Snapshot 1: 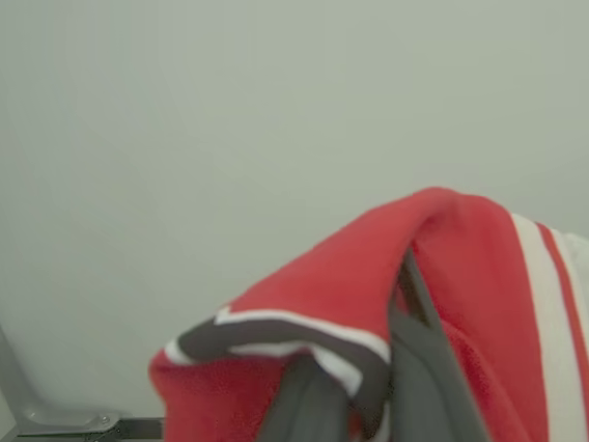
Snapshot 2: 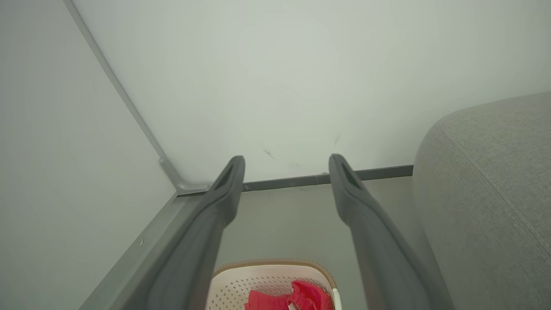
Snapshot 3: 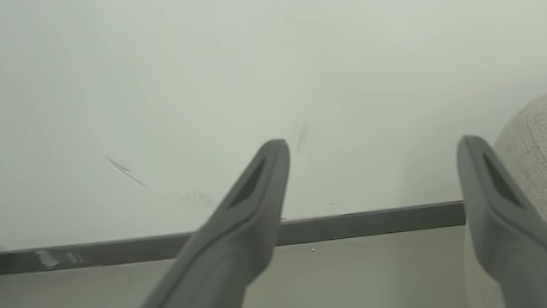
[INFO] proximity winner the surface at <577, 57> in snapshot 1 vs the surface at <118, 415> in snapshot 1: surface at <577, 57> in snapshot 1
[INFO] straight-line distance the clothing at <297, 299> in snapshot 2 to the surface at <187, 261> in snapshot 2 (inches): 18
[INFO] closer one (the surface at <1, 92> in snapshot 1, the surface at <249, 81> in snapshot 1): surface at <249, 81> in snapshot 1
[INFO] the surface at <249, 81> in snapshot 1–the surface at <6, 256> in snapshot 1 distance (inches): 23
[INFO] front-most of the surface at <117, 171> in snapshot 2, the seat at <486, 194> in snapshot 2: seat at <486, 194> in snapshot 2
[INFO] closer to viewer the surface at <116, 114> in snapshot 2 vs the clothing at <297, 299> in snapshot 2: clothing at <297, 299> in snapshot 2
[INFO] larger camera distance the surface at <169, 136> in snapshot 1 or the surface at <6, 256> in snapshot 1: surface at <6, 256> in snapshot 1
